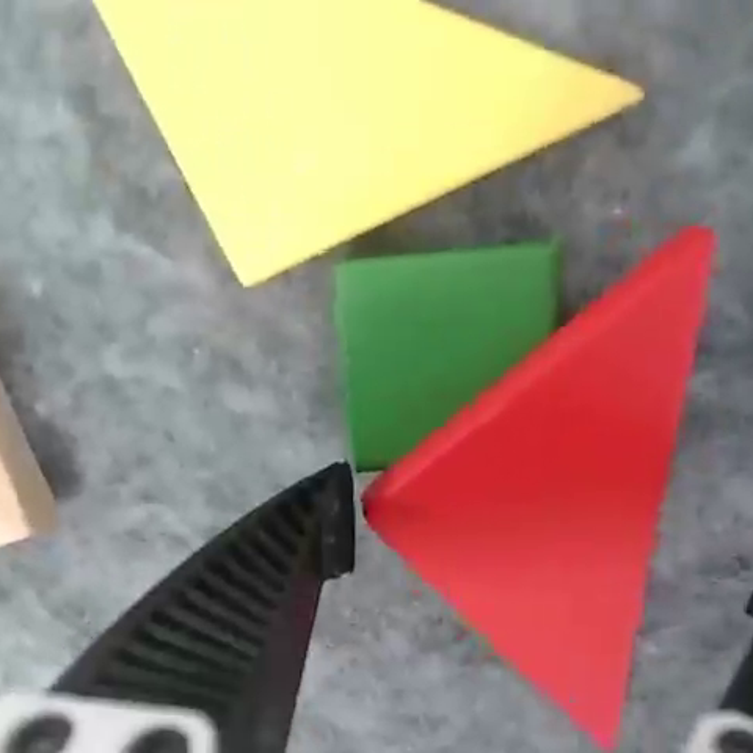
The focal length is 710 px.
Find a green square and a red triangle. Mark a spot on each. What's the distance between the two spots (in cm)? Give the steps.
Green square: at (443, 344), depth ~ 11.6 cm
Red triangle: at (568, 502), depth ~ 11.1 cm
Offset across the image ~ 3.1 cm
Depth offset = 11.6 - 11.1 = 0.5 cm
Distance = sqrt(offset across the image**2 + depth offset**2) = sqrt(3.1**2 + 0.5**2) = 3.1 cm
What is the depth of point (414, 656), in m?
0.138
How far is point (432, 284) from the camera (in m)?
0.114
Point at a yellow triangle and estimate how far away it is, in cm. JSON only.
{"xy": [347, 112], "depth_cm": 10.8}
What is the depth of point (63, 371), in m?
0.129
